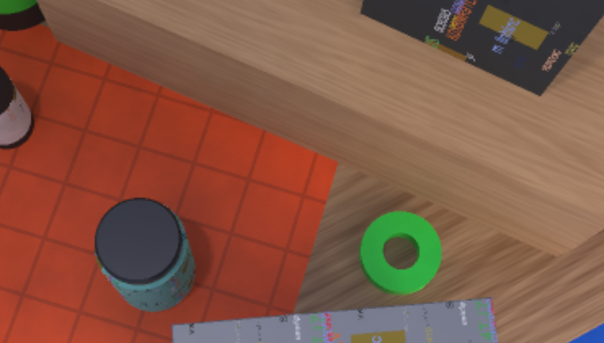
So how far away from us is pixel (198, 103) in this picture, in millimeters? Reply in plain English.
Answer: Looks like 990 mm.
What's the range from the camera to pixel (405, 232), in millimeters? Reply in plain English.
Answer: About 948 mm.
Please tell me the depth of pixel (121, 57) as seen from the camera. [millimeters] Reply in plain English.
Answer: Depth: 964 mm.
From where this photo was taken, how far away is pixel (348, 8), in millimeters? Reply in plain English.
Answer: Depth: 853 mm.
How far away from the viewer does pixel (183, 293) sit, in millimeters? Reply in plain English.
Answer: Roughly 919 mm.
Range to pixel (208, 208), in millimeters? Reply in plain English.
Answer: It's 966 mm away.
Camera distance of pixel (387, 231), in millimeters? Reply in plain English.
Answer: Roughly 948 mm.
